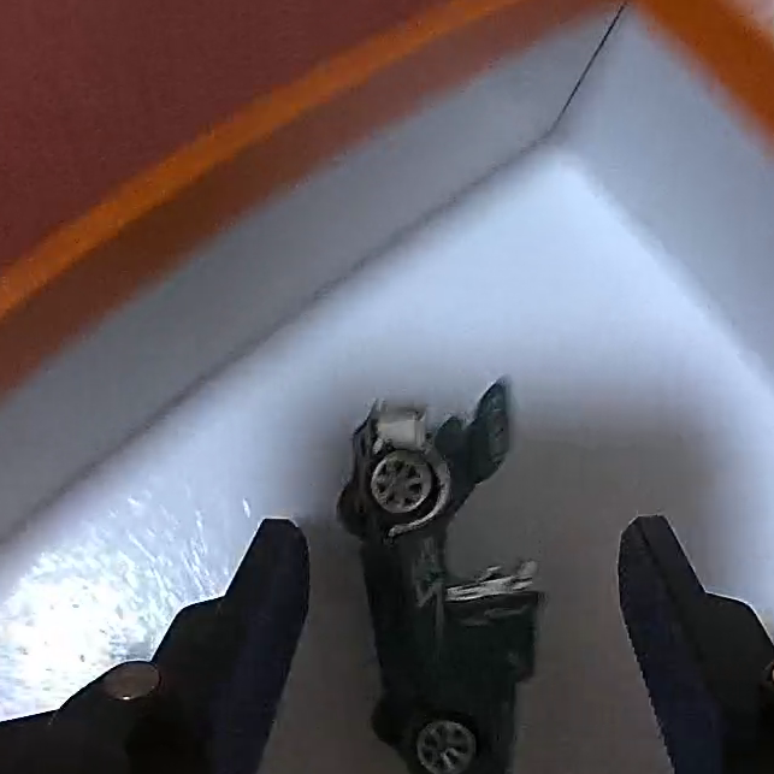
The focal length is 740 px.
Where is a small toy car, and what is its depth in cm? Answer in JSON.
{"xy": [454, 642], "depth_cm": 11.2}
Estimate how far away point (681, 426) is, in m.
0.15
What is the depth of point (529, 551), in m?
0.13
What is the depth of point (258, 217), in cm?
9.7
